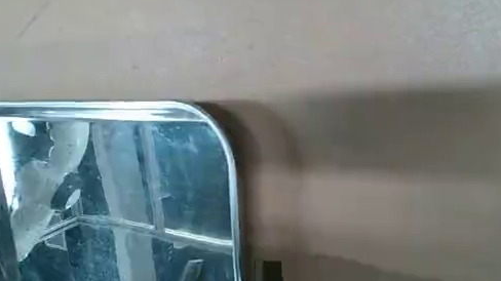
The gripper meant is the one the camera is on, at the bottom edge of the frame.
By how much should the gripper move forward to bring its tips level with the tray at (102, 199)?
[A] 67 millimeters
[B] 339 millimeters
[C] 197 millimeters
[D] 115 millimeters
[A] 67 millimeters
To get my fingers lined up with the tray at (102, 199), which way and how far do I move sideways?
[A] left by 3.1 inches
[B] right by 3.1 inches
[A] left by 3.1 inches
